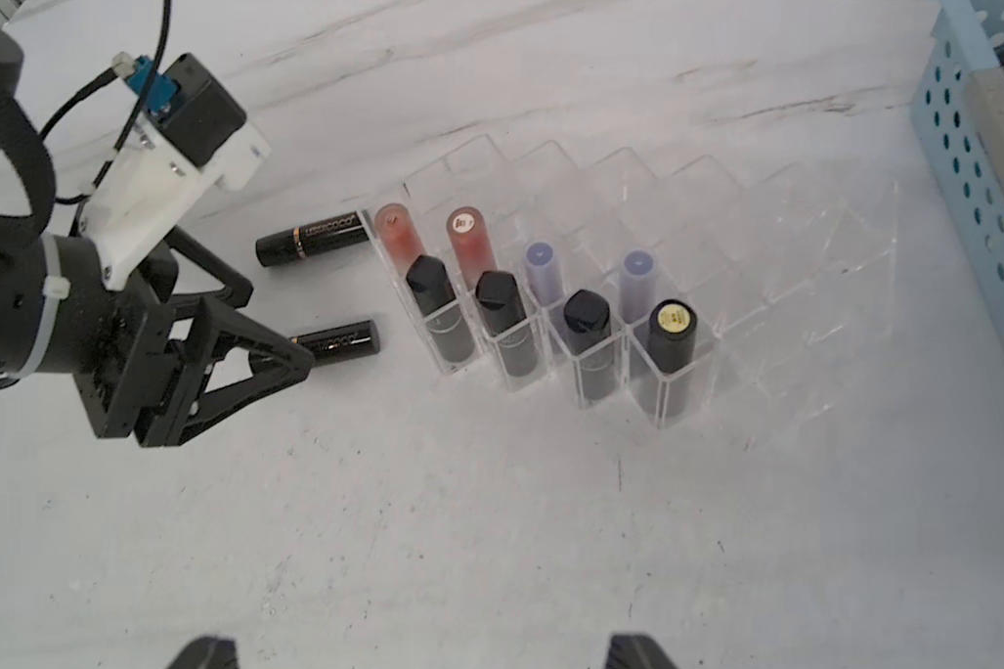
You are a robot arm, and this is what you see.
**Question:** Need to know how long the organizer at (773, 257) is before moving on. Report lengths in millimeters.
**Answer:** 260 millimeters

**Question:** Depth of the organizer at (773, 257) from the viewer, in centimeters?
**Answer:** 36 centimeters

